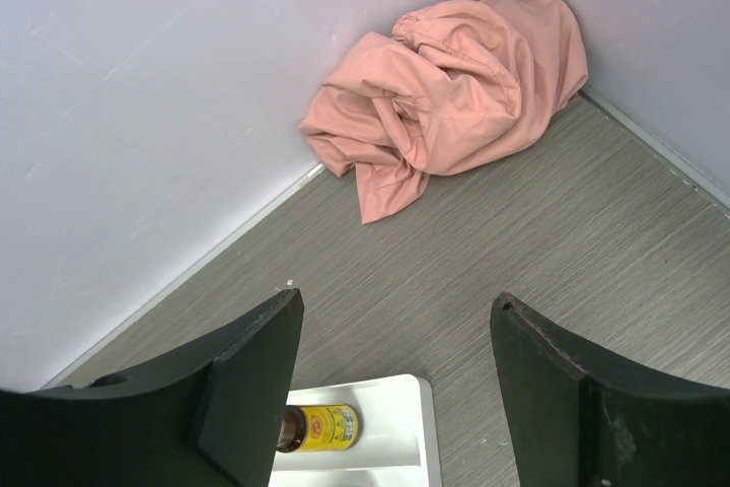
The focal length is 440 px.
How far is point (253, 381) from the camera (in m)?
0.10
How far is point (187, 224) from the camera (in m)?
0.56
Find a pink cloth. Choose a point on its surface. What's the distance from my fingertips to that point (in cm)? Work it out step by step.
Where the fingertips would meet: pixel (392, 302), depth ≈ 14.9 cm
Pink cloth: pixel (448, 91), depth ≈ 41.7 cm
Ahead = object depth - fingertip depth = 41.7 - 14.9 = 26.8 cm
Right of the fingertips ≈ 4.8 cm
Down from the fingertips ≈ -16.8 cm
Distance = √(ahead² + right² + down²) = √(26.8² + 4.8² + (-16.8)²) = 32.0 cm
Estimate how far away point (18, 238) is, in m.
0.46
